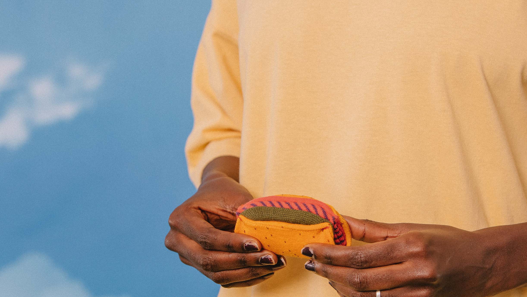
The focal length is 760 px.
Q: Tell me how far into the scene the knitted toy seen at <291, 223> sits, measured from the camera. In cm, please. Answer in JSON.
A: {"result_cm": 60.1}
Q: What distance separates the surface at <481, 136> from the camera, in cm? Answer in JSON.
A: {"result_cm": 67.1}
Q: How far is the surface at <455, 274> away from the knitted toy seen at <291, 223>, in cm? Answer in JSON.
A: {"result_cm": 13.5}
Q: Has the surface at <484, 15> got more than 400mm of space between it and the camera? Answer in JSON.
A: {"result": true}
